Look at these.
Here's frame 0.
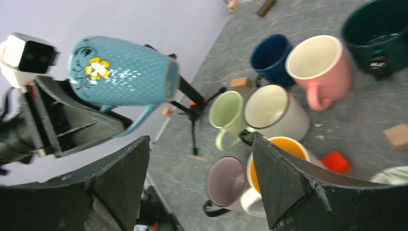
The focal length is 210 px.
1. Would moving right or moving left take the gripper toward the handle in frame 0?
right
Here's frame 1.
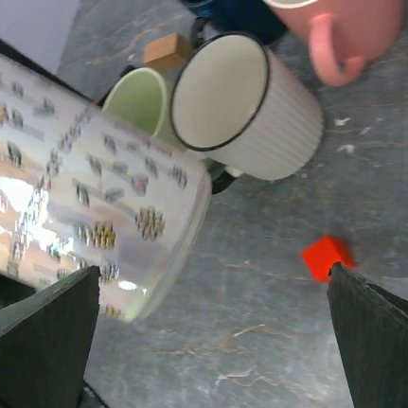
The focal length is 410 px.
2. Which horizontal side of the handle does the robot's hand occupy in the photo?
left
